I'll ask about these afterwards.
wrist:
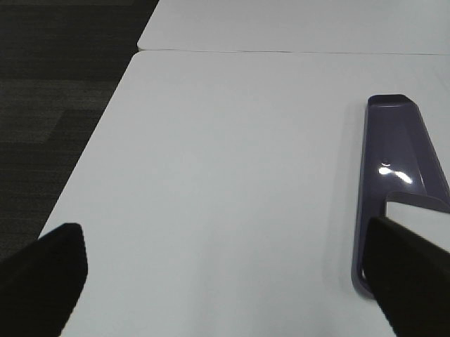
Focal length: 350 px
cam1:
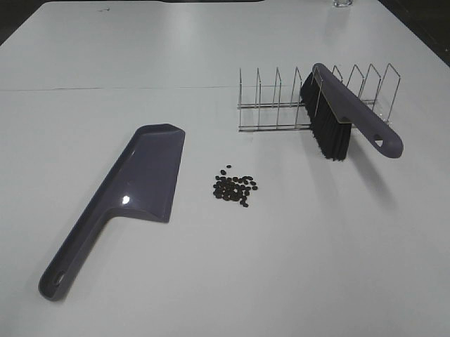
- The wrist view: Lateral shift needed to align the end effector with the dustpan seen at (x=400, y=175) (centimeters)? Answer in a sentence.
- My estimate is 22.8 centimeters to the right.
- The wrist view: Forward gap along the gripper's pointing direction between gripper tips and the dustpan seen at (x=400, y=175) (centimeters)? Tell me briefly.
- 29.8 centimeters forward.
